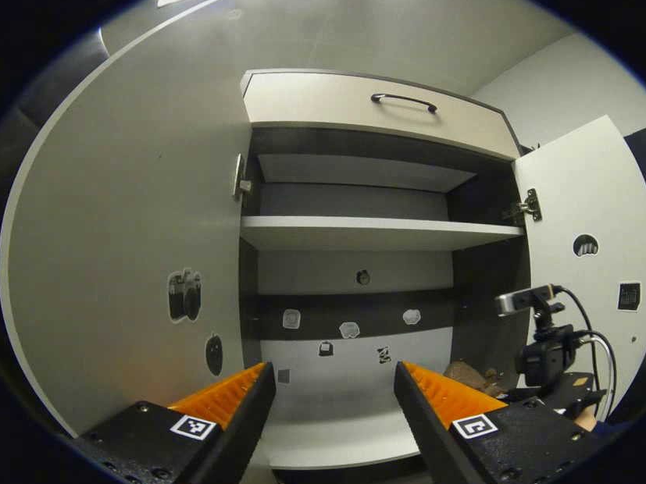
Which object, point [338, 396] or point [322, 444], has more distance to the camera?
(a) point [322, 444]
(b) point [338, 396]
(b) point [338, 396]
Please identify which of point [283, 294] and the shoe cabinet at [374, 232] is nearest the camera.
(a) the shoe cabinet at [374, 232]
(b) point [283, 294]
(a) the shoe cabinet at [374, 232]
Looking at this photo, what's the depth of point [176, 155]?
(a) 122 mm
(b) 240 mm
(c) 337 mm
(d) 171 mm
(a) 122 mm
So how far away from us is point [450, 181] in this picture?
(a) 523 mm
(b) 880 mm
(a) 523 mm
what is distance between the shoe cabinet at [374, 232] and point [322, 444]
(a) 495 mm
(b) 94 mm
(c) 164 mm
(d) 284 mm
(a) 495 mm
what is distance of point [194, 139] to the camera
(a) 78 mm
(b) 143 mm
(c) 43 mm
(b) 143 mm
